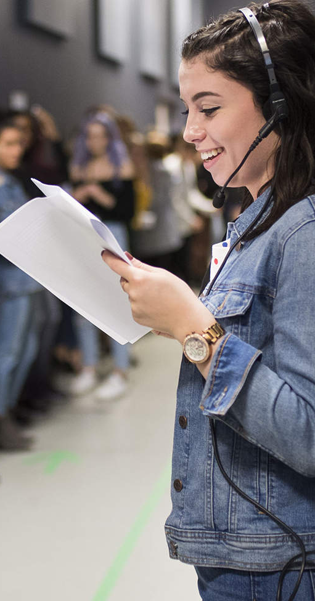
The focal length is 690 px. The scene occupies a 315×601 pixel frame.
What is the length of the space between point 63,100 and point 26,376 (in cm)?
332

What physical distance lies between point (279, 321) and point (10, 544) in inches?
89.2

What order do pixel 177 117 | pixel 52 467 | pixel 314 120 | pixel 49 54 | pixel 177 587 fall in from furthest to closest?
1. pixel 177 117
2. pixel 49 54
3. pixel 52 467
4. pixel 177 587
5. pixel 314 120

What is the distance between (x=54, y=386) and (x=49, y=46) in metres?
3.23

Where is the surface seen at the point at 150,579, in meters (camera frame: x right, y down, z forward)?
(-0.02, 1.02, 2.54)

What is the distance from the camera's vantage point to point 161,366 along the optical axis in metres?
5.48

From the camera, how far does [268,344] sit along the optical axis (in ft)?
3.00

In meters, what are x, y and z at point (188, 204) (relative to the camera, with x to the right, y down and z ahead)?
(0.33, -1.01, 7.20)

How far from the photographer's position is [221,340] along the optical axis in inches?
34.1

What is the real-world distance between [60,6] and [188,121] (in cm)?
582

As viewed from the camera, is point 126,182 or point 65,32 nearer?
point 126,182

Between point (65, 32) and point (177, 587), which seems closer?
point (177, 587)

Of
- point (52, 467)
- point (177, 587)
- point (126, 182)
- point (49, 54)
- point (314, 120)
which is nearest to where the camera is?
point (314, 120)

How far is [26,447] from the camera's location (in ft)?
12.2

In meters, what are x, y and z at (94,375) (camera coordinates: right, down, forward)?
(-0.44, 0.52, 4.77)

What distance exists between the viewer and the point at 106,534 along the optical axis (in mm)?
2855

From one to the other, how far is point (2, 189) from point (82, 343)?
143cm

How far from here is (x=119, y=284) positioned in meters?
1.14

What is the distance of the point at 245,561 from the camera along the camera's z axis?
919 mm

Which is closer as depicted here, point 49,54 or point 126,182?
point 126,182

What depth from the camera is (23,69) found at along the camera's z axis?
224 inches

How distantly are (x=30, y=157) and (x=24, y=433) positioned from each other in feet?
5.56

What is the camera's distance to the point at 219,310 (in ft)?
3.04
